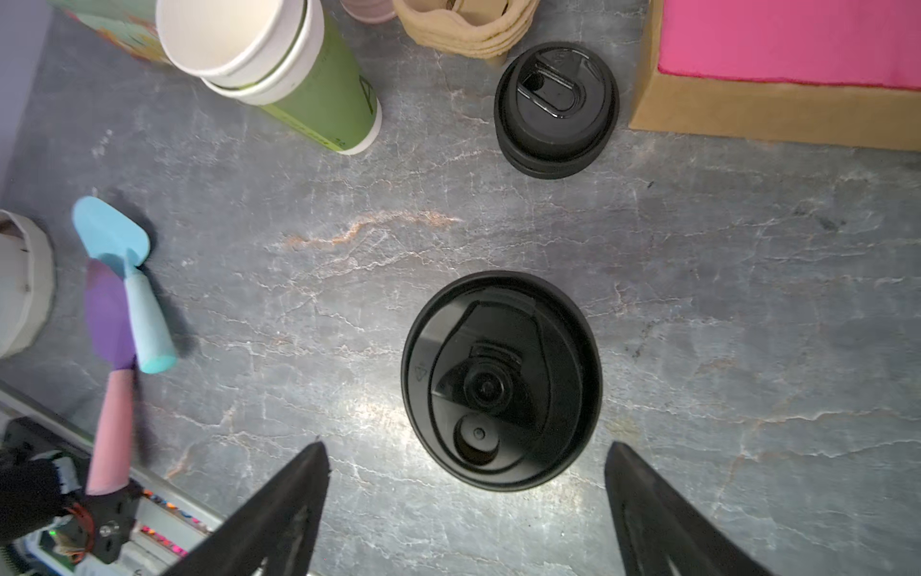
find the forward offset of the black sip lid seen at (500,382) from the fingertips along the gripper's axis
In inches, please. Approximately 1.4 inches.
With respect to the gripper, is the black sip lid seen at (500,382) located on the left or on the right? Right.
